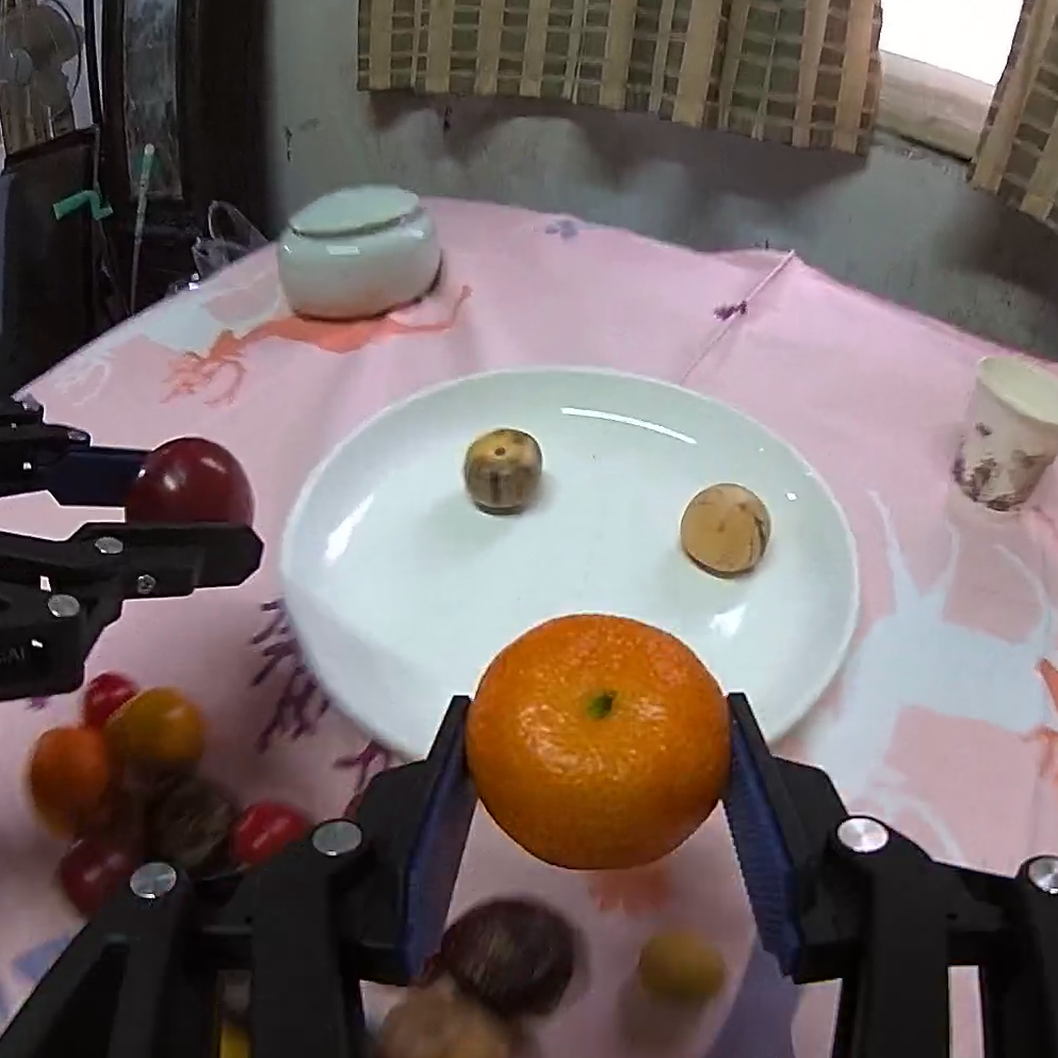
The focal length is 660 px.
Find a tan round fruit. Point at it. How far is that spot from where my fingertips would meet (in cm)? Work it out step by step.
Where the fingertips would meet: at (608, 727), depth ≈ 12.9 cm
Tan round fruit: at (727, 521), depth ≈ 28.1 cm
Forward = object depth - fingertip depth = 28.1 - 12.9 = 15.2 cm
Right of the fingertips ≈ 5.3 cm
Down from the fingertips ≈ -4.7 cm
Total distance = √(forward² + right² + down²) = √(15.2² + 5.3² + (-4.7)²) = 16.8 cm
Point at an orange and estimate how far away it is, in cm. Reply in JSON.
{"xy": [597, 737], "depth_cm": 9.3}
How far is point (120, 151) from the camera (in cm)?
110.4
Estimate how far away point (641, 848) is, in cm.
9.3
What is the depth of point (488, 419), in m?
0.354
